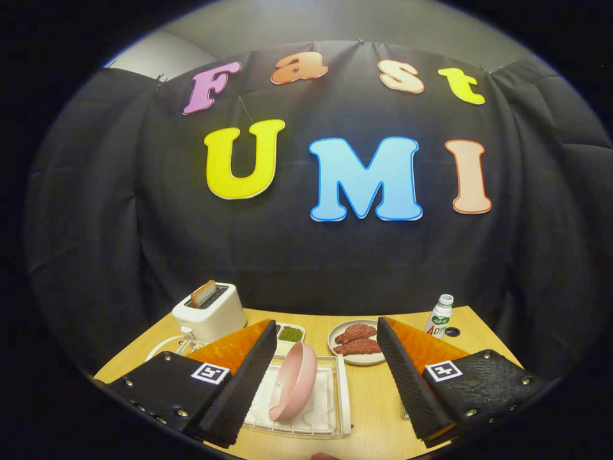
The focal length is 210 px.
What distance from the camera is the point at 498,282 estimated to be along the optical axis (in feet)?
1.708

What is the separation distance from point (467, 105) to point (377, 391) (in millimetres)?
1032

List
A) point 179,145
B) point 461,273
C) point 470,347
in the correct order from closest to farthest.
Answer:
point 470,347
point 461,273
point 179,145

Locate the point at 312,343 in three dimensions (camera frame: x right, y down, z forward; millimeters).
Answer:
(8, 355, 495)

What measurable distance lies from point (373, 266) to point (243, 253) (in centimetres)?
42.1

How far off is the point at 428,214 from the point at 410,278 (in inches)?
9.36

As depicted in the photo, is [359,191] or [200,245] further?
[200,245]

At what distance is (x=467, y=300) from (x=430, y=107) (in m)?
0.800

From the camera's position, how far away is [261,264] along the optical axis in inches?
26.25

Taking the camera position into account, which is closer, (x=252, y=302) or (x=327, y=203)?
(x=327, y=203)

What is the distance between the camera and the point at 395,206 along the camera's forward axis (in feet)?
1.852

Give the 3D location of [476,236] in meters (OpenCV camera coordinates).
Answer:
(0.553, 0.019, 0.522)

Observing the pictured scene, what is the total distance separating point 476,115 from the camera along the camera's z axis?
44.8 cm

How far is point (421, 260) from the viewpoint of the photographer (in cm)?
57.2

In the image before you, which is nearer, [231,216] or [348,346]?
[348,346]

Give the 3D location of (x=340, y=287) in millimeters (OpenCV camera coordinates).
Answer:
(104, 210, 634)

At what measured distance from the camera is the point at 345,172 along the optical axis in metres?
0.579

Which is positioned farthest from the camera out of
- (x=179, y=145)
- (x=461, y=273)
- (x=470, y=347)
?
(x=179, y=145)

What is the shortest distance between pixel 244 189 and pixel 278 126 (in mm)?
254

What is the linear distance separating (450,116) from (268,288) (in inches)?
36.53

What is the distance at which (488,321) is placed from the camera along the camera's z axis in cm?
54.6

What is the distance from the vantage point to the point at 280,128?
59.1 centimetres

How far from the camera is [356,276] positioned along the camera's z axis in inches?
24.36
